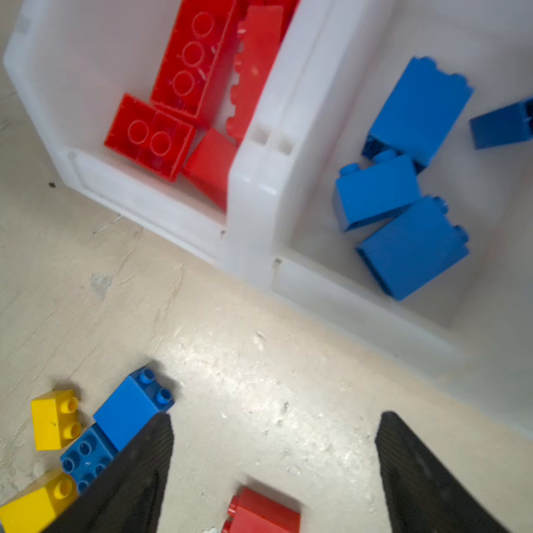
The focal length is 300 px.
> If the small blue lego near (518, 123) and the yellow brick near (56, 406) swapped places, would the small blue lego near (518, 123) end up farther from the camera than it is now?
Yes.
> If the small blue lego near (518, 123) and the yellow brick near (56, 406) swapped places, would the small blue lego near (518, 123) look bigger to the camera afterward?
No.
> Which way, right or left, is the wrong direction to pan the camera to centre the red lego near (151, 137)?
Right.
> If you spun the picture half a turn, which of the blue brick near (414, 248) or the red lego near (151, 137) would sit lower in the frame?
The red lego.
> Compared with the right side of the image, does the left side show more or less of the small blue lego near (518, 123)?
Less.
> In a mirrored copy of the camera image, which side of the red lego near (151, 137) would the blue brick near (414, 248) appear on: right or left?
Left.
